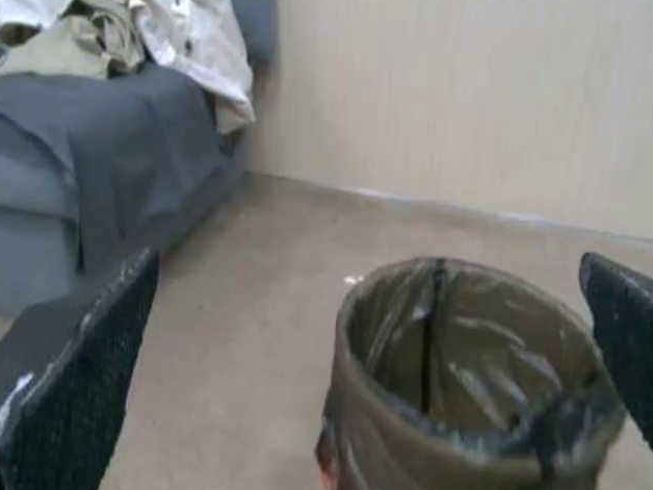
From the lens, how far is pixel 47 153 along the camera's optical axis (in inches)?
29.05

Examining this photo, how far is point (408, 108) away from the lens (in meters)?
1.356

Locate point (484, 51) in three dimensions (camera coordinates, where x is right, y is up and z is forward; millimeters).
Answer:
(389, 356, 1286)

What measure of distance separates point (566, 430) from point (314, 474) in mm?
380

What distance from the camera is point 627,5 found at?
1208 mm

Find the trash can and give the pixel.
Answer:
(467,427)

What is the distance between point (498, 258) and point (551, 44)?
41.5 centimetres

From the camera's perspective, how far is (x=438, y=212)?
137.6 cm

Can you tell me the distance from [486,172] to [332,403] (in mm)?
1018

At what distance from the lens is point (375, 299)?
51.9 cm

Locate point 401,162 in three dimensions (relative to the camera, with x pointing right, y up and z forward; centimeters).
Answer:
(20.4, 16.4, 139.7)

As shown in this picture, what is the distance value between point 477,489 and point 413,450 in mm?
46

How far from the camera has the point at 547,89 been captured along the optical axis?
1.284 metres

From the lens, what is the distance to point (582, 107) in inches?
50.43

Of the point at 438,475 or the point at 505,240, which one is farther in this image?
the point at 505,240

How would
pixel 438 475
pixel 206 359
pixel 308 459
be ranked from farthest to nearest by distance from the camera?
1. pixel 206 359
2. pixel 308 459
3. pixel 438 475

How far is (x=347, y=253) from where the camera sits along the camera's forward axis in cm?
115.4

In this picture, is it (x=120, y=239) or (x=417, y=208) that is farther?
(x=417, y=208)
